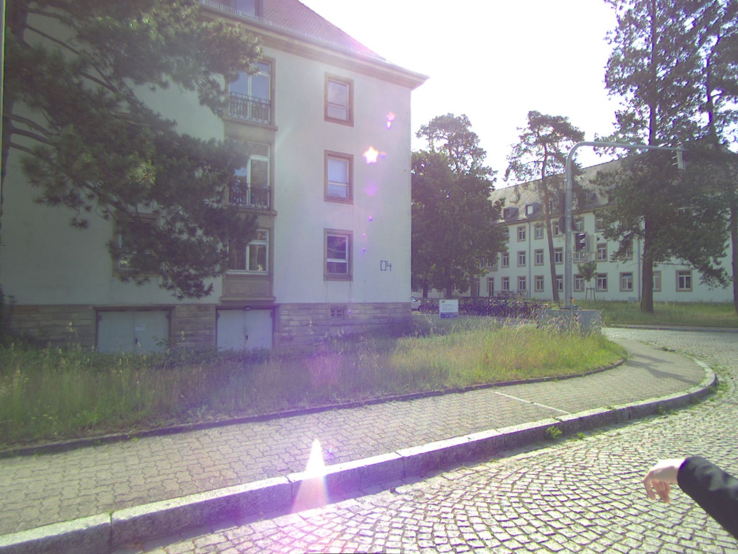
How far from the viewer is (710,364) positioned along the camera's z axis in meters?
10.8

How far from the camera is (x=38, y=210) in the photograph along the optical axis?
1481 cm

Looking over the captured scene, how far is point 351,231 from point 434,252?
13.8m

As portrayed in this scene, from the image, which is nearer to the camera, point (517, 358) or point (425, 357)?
point (425, 357)

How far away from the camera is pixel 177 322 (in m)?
17.0

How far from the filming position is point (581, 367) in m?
8.61

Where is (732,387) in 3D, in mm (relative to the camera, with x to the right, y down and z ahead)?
(6279, 1826, 8023)

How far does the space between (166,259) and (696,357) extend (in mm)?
12831

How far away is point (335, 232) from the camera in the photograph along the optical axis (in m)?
21.0

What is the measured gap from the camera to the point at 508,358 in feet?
27.8

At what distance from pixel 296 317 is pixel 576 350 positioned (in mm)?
12414

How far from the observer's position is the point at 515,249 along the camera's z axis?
67.1 metres

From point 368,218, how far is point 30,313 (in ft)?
45.2

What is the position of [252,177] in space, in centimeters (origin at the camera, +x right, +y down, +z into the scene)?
(-571, -471, 2214)

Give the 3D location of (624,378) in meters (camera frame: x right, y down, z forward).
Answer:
(4.42, 1.68, 7.98)

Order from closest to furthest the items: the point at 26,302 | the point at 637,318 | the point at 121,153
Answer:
the point at 121,153 → the point at 26,302 → the point at 637,318

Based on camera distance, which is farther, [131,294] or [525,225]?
[525,225]

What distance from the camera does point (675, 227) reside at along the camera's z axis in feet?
78.5

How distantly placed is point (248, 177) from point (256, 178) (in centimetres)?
283

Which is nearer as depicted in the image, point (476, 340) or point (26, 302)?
point (476, 340)

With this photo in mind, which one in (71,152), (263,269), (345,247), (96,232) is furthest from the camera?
(345,247)

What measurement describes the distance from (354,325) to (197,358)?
1308 centimetres

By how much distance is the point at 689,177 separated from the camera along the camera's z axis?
2475 cm
